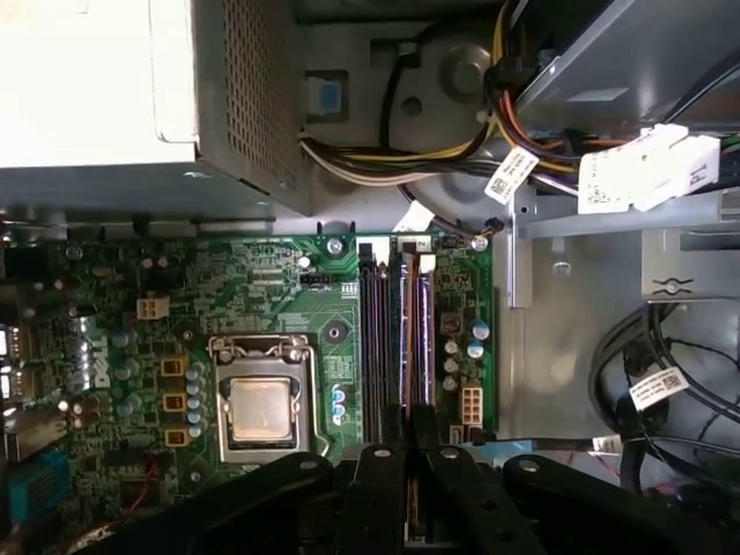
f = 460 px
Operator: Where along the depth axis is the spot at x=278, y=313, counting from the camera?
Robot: Approx. 23.1 cm.
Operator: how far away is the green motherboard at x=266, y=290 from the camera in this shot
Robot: Approx. 23.0 cm.
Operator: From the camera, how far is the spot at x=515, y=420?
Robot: Approx. 25.0 cm.
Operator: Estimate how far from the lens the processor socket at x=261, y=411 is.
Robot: Approx. 23.0 cm.
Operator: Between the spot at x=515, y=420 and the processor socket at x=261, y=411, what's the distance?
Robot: Approx. 13.6 cm.
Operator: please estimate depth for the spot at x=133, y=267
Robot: Approx. 23.0 cm.
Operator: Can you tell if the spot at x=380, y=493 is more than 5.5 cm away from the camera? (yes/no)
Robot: Yes.
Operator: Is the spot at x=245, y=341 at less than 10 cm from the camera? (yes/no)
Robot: No.
